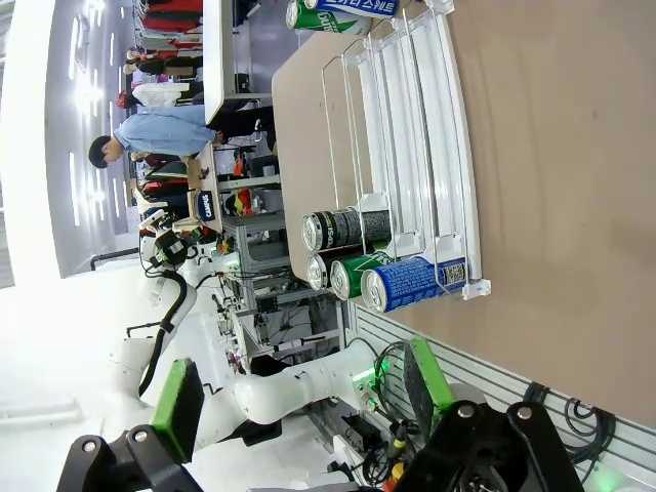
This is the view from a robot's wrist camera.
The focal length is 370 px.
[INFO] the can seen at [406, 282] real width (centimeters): 4.7
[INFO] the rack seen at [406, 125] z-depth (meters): 0.511
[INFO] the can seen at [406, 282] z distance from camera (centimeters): 39.9
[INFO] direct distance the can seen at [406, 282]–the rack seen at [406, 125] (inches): 9.7
